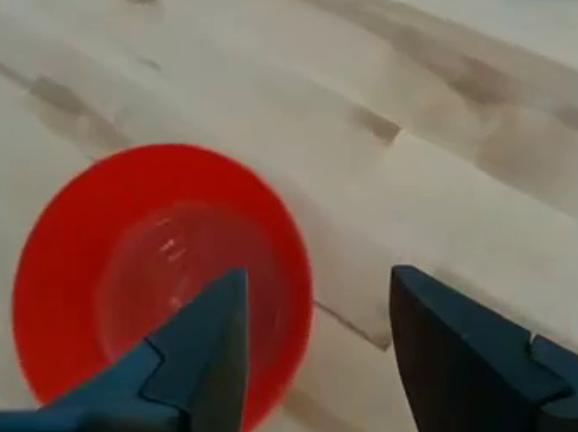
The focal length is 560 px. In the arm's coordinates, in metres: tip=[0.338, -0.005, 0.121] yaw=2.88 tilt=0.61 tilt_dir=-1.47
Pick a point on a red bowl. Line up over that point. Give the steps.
Red bowl: pixel (166, 216)
Going straight down, the gripper lands at: (381, 308)
Offset right in the picture ≈ -0.091 m
Offset up in the picture ≈ 0.040 m
Picture right, in the arm's axes = (cos(yaw), sin(yaw)) = (cos(2.88), sin(2.88)) = (-0.966, 0.259)
Picture up, in the arm's axes = (-sin(yaw), cos(yaw)) = (-0.259, -0.966)
Move = offset right × picture right + offset up × picture up = -0.091 × (-0.966, 0.259) + 0.040 × (-0.259, -0.966) = (0.078, -0.062) m
New position = tip + move = (0.338, -0.005) + (0.078, -0.062) = (0.416, -0.067) m
Distance to move = √(0.078² + (-0.062)²) = 0.100 m
Already lined up (within 0.02 m)? 0.100 ≥ 0.02, so no
